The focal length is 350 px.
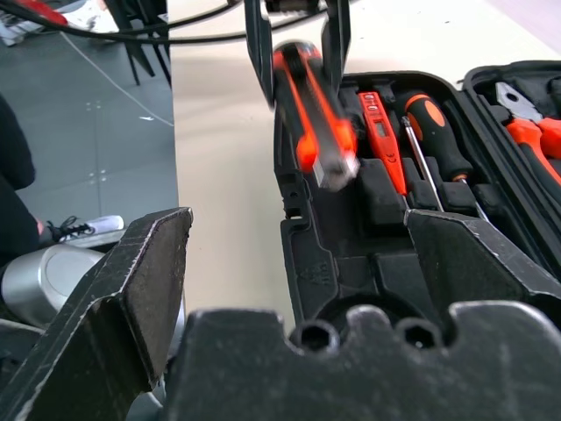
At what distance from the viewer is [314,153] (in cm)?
16.5

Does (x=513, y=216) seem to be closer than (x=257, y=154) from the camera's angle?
Yes

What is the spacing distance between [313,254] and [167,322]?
11.9 cm

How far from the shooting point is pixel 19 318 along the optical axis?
0.335 metres

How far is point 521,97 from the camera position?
0.868ft

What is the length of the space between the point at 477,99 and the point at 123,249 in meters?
0.275

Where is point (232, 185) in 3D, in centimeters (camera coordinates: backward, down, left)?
(-24.9, -1.5, 3.2)

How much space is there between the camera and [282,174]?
0.217 meters

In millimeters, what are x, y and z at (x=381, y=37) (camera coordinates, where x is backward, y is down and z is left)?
(-374, -182, -112)

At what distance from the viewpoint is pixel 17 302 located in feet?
1.084

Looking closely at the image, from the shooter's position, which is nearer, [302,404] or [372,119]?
[302,404]

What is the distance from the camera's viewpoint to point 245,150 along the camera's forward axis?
0.271 m

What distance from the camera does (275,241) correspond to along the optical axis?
0.219 meters

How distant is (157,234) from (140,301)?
0.051ft

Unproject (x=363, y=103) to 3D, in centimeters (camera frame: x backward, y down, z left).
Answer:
(-26.6, -7.8, -6.6)

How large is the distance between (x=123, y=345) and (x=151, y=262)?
0.052 ft

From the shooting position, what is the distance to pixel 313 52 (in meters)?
0.218

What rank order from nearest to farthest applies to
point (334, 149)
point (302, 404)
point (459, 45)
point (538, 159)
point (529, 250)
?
point (302, 404) < point (334, 149) < point (529, 250) < point (538, 159) < point (459, 45)

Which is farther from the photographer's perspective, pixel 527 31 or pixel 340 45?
pixel 527 31

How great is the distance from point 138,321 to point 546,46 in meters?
0.458

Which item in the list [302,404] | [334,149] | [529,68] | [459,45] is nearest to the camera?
[302,404]

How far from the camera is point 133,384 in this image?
0.064 m

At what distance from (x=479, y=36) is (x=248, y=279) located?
365 millimetres
